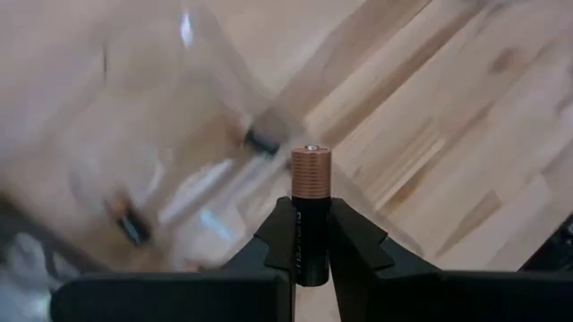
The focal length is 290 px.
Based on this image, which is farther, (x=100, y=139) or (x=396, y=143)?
(x=396, y=143)

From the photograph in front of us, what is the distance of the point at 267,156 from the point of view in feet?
0.91

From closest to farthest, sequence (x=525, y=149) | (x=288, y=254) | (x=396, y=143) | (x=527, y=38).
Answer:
(x=288, y=254)
(x=396, y=143)
(x=527, y=38)
(x=525, y=149)

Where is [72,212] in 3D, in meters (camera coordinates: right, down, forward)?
(-0.183, 0.042, 0.244)

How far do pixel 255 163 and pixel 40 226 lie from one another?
7.36 inches

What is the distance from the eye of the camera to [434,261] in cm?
35.4

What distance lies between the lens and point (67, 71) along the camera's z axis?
8.95 inches

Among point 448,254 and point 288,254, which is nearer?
point 288,254

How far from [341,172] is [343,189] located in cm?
1.8

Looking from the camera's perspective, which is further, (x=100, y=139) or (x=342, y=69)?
(x=342, y=69)

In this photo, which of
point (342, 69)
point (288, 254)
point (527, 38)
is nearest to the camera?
point (288, 254)

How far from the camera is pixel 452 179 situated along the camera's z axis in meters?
0.34

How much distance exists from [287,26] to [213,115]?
0.11 m

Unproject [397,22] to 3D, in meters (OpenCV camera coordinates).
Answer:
(0.110, -0.143, 0.291)

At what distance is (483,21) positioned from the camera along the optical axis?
31.7cm

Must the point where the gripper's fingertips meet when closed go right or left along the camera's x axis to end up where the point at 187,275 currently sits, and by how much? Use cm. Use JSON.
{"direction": "left", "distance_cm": 2.2}

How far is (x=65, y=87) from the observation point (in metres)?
0.23

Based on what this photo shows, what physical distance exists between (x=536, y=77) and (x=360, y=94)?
23.8 cm

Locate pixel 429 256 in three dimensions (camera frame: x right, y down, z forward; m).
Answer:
(0.171, 0.113, 0.350)

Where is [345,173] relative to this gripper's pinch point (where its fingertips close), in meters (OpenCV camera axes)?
(0.049, -0.009, 0.193)

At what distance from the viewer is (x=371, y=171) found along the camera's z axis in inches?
12.22

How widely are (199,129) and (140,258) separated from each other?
130mm

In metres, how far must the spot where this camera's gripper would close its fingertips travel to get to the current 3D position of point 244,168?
0.17

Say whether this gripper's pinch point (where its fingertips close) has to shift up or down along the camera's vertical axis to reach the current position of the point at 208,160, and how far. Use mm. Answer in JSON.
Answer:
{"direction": "up", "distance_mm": 22}

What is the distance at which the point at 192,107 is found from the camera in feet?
0.84

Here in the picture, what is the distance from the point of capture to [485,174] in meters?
0.35

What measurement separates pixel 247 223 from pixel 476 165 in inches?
11.01
